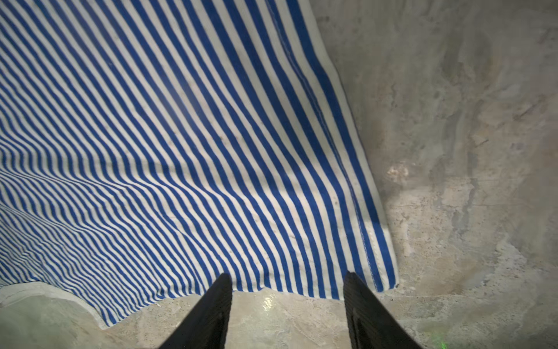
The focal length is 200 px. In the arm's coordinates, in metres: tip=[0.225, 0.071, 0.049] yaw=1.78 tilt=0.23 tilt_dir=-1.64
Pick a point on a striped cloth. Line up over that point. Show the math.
Striped cloth: pixel (184, 166)
Going straight down, the gripper lands at: (297, 225)
Error right in the picture ≈ -0.076 m
Error up in the picture ≈ 0.035 m
Picture right, in the arm's axes = (cos(yaw), sin(yaw)) = (cos(1.78), sin(1.78)) = (-0.208, 0.978)
Picture up, in the arm's axes = (-sin(yaw), cos(yaw)) = (-0.978, -0.208)
Move = error right · picture right + error up · picture up = -0.076 · (-0.208, 0.978) + 0.035 · (-0.978, -0.208) = (-0.018, -0.082) m
Target = tip + move = (0.225, 0.071) + (-0.018, -0.082) = (0.207, -0.011) m
Distance to move = √((-0.018)² + (-0.082)²) = 0.084 m
Lined up before the move (within 0.02 m)? 0.084 ≥ 0.02, so no
